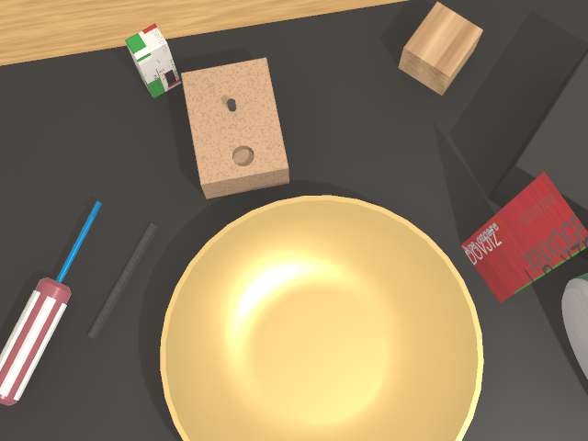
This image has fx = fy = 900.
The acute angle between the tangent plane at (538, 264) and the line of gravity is 13°.
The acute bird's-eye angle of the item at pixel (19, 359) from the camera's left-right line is 66°.
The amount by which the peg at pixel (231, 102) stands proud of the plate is 0.9 centimeters.
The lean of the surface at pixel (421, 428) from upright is 51°.
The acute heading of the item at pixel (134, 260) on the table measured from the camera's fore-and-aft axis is 29°.
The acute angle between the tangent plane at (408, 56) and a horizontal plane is 89°.
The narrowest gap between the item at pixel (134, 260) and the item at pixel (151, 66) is 8.2 centimeters.
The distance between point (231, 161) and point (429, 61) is 13.5 centimeters.
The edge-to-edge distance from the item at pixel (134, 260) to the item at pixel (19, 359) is 1.9 centimeters.
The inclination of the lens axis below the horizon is 77°.
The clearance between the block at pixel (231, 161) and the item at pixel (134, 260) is 3.4 centimeters.
